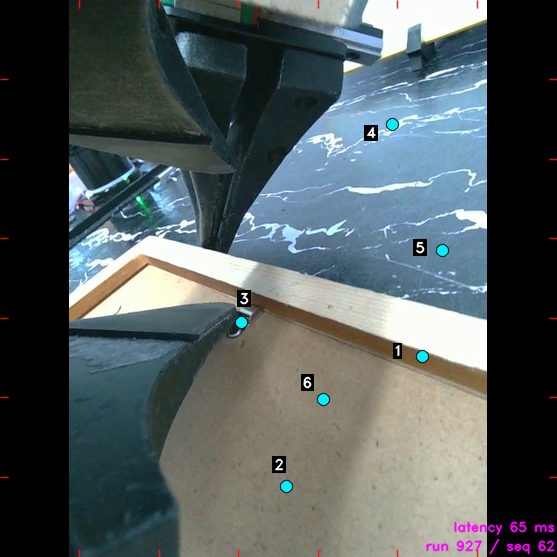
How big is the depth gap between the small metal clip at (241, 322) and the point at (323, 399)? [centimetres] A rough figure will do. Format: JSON {"estimate_cm": 4}
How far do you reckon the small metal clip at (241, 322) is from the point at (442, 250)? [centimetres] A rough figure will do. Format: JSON {"estimate_cm": 8}
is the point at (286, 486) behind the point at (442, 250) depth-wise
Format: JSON {"estimate": false}
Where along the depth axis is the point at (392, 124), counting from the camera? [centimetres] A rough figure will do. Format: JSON {"estimate_cm": 27}
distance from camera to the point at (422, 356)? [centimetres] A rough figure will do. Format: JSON {"estimate_cm": 10}
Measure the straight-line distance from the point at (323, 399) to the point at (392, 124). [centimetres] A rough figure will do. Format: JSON {"estimate_cm": 23}
